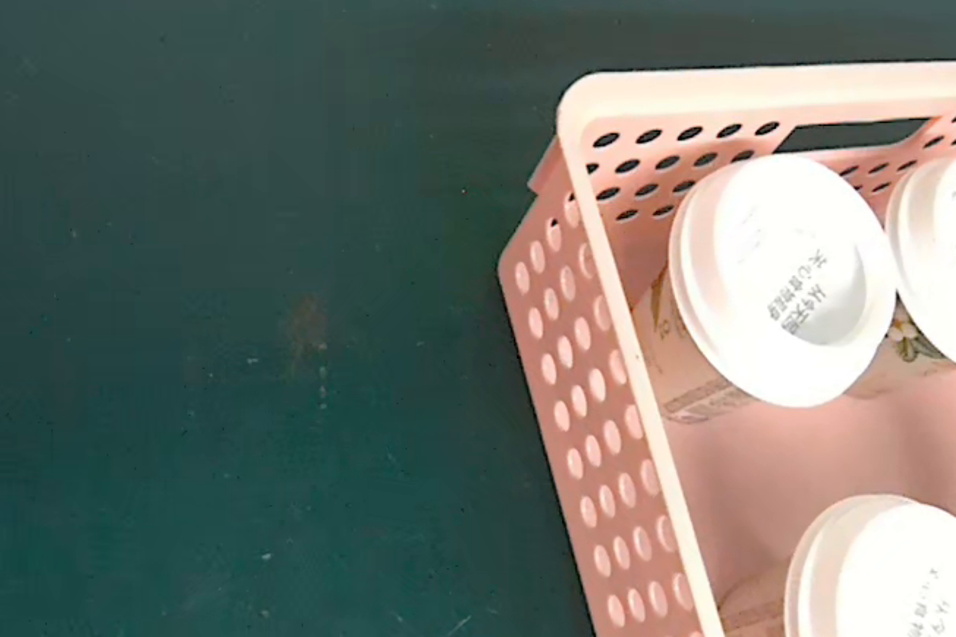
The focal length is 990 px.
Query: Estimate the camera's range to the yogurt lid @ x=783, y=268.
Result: In camera coordinates, the yogurt lid @ x=783, y=268 has a depth of 28.6cm.
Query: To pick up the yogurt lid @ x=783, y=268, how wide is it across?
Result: For the yogurt lid @ x=783, y=268, the width is 6.8cm.
